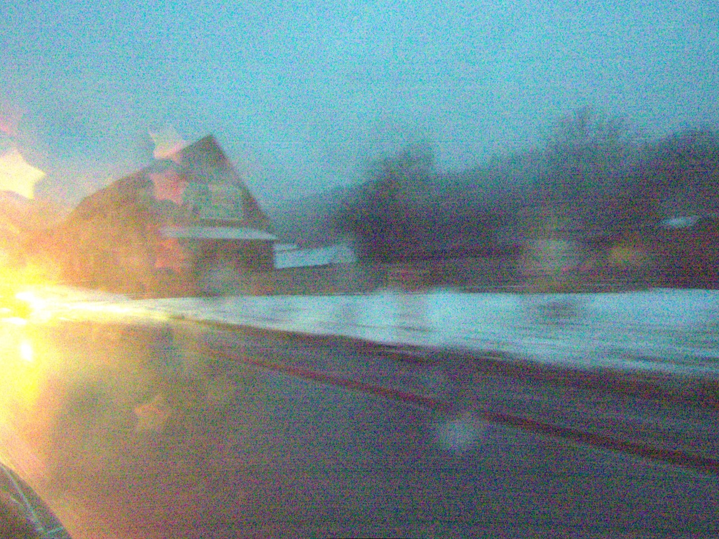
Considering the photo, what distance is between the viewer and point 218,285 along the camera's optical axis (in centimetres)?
3239

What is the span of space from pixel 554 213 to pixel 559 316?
2.02 meters

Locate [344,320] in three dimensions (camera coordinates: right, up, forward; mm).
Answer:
(-335, -1111, 10151)

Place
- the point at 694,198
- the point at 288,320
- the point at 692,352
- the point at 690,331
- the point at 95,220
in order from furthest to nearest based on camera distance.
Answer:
the point at 95,220 → the point at 694,198 → the point at 288,320 → the point at 690,331 → the point at 692,352

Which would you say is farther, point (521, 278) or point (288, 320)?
point (521, 278)

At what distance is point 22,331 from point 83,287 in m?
27.8

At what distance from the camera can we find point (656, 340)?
6.19 m

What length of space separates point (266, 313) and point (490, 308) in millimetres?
5990

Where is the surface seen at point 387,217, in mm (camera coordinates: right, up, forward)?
(1842, 3281, 29105)

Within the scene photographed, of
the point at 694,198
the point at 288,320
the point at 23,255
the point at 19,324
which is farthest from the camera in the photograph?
the point at 23,255

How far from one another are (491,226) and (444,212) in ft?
36.0

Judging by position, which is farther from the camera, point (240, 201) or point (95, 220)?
point (95, 220)

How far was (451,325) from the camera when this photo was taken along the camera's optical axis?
833 cm

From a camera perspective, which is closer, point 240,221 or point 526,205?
point 526,205

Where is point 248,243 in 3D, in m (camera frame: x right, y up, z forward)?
(-8.53, 1.93, 34.94)

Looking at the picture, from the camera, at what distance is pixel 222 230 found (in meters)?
34.6

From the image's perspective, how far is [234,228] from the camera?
35.8 meters

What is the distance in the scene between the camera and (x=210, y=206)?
34.5 metres

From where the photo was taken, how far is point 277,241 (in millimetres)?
36606

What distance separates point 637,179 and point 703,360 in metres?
29.1

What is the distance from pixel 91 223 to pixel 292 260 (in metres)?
26.4

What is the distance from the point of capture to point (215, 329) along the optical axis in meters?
10.9

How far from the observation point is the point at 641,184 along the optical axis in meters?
28.9
